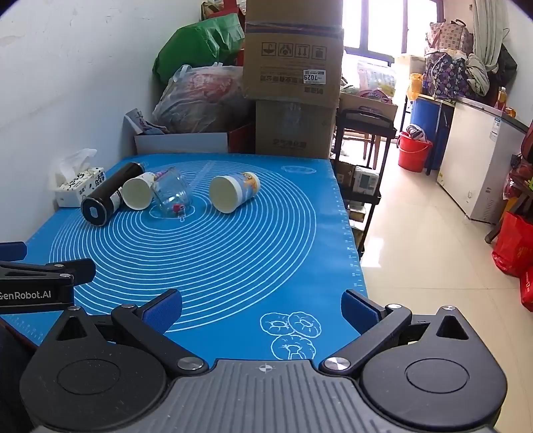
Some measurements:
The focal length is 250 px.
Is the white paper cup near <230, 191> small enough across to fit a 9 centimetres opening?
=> yes
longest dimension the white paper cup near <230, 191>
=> 10.1 centimetres
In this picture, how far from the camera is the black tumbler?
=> 39.1 centimetres
